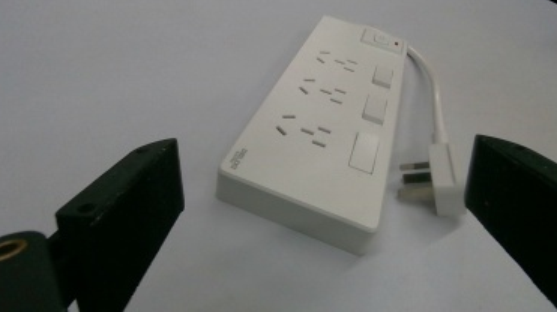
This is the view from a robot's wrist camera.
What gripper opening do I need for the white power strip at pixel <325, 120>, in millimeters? 84 mm
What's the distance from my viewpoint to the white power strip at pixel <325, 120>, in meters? 0.205 m
